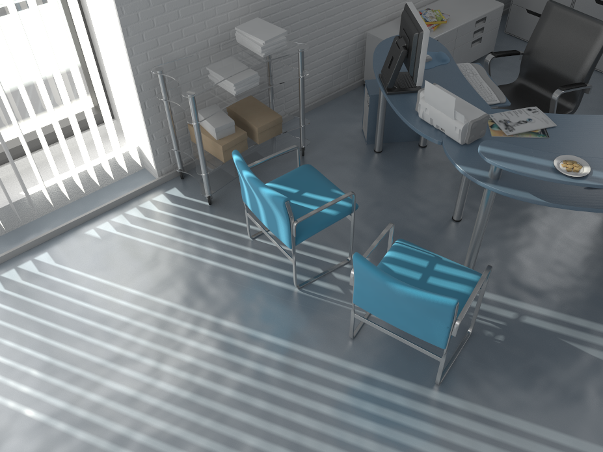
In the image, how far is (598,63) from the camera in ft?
16.1

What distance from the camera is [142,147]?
3.93 meters

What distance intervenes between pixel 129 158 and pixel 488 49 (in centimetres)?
321

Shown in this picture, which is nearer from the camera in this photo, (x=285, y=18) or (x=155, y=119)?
(x=155, y=119)

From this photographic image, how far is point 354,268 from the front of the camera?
2.56 metres

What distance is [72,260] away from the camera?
3.48 meters

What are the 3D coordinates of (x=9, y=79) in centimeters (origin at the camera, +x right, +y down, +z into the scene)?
(-178, -89, 354)

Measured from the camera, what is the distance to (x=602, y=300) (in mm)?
3182

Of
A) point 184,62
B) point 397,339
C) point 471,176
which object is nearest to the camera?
point 471,176

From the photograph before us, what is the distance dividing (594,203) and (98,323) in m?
2.58

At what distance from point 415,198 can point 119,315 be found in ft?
6.51

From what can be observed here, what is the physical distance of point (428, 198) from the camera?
3.81m

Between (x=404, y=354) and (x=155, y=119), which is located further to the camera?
(x=155, y=119)

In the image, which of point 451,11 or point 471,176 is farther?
point 451,11

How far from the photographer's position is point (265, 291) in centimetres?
328

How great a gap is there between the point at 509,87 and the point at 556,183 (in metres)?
1.49

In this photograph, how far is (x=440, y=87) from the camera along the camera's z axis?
310 cm

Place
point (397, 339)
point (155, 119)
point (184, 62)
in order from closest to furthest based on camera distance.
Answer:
point (397, 339), point (184, 62), point (155, 119)

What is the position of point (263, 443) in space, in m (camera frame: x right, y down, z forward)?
(-0.17, 0.99, 2.65)

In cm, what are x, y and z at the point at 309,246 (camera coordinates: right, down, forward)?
(5, 12, 352)

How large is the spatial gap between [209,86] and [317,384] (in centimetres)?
172

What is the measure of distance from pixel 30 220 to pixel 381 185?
7.53 ft

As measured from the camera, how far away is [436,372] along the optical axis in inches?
114
